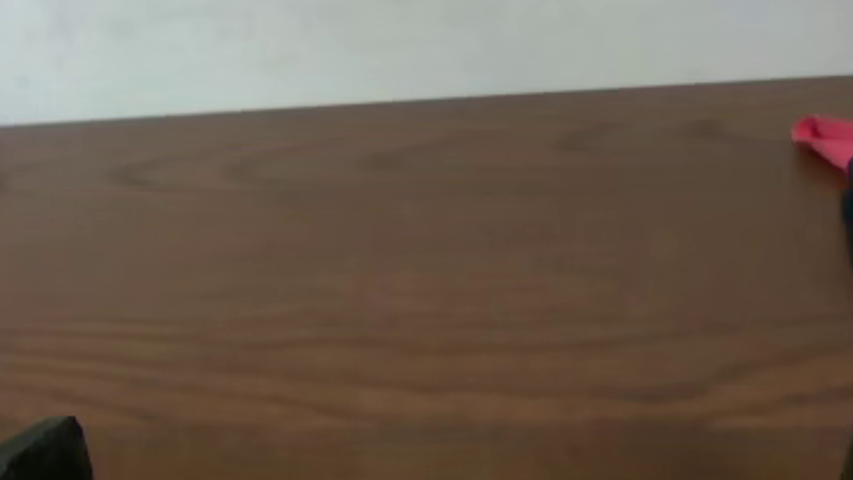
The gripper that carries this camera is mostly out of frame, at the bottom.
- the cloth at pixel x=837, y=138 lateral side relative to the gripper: Right.
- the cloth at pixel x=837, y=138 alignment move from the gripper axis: 9 in right, 4 in down.
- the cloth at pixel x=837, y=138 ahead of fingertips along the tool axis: 15 in.
